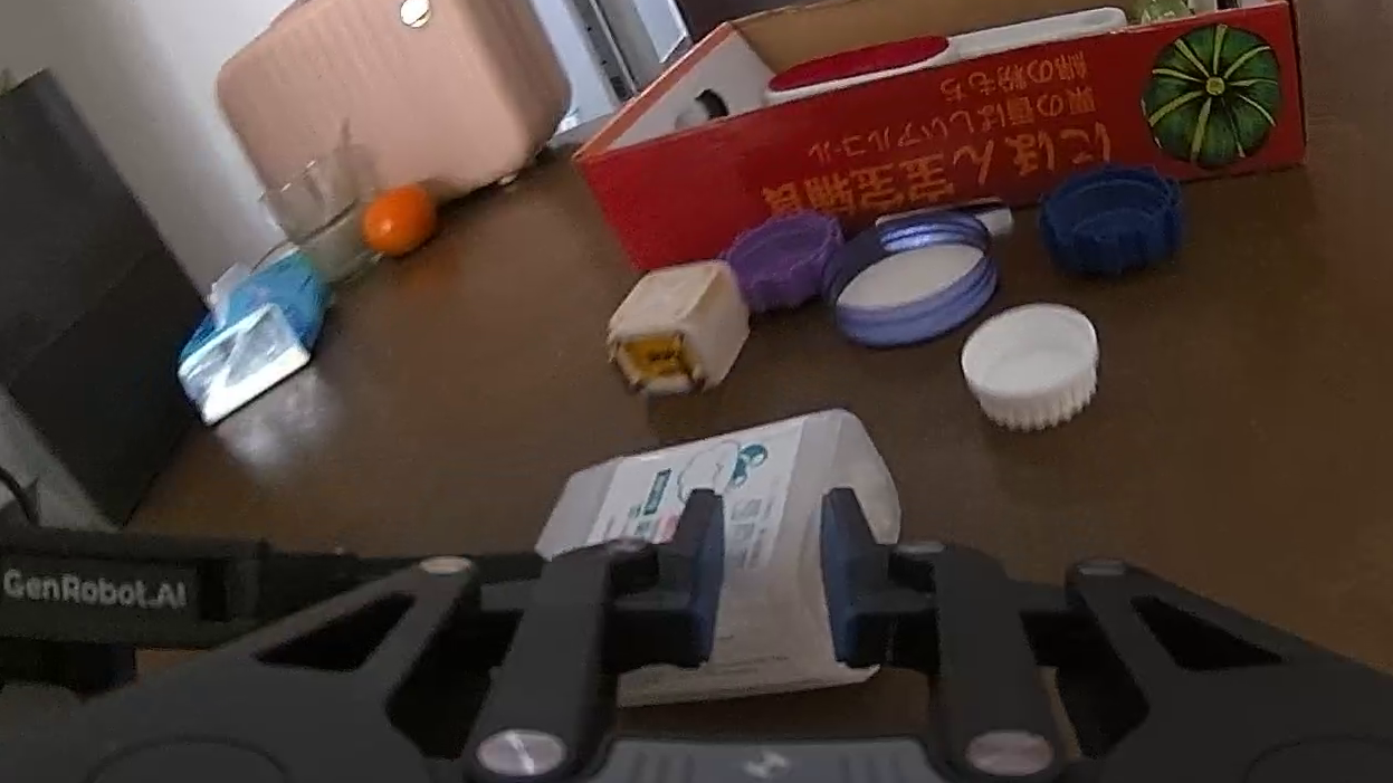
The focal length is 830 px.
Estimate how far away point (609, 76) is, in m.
3.860
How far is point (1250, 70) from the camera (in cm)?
27.0
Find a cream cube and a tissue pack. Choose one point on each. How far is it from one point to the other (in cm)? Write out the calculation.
Cream cube: at (676, 330), depth ≈ 30.5 cm
Tissue pack: at (254, 335), depth ≈ 51.4 cm
Gap across the image ≈ 33.7 cm
Depth gap = 51.4 - 30.5 = 20.9 cm
Total distance = sqrt(gap across the image^2 + depth gap^2) = sqrt(33.7^2 + 20.9^2) = 39.7 cm
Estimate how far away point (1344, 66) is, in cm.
33.9
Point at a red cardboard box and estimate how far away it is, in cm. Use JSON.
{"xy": [880, 180], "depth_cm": 35.1}
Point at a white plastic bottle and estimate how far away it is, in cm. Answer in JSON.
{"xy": [744, 466], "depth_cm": 16.9}
